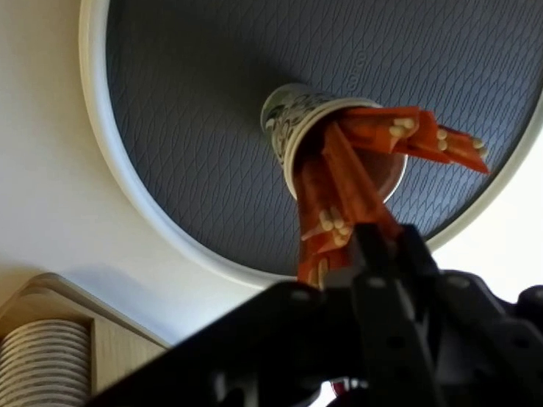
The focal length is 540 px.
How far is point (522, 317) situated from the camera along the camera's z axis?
0.388 ft

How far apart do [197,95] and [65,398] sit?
0.254 meters

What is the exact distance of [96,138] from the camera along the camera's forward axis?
43.8 centimetres

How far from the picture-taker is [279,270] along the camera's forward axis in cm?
53.2

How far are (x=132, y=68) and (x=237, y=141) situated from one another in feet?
0.345

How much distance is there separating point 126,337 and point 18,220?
0.464ft

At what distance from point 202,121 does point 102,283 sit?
0.184 metres

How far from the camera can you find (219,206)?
48.9 cm

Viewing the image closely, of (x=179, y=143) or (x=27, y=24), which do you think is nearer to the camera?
(x=27, y=24)

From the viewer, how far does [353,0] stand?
45.0cm

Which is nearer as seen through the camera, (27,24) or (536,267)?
(27,24)

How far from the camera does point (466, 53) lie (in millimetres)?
499

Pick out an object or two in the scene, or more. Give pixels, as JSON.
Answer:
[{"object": "packet", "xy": [357, 183]}]

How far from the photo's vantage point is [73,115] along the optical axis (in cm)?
44.0

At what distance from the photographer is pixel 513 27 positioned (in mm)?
500

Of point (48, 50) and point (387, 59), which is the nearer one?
point (48, 50)

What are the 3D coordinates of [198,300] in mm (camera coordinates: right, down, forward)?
(-74, 99, 549)

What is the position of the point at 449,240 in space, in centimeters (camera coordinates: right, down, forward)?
(18.9, 4.0, 56.8)
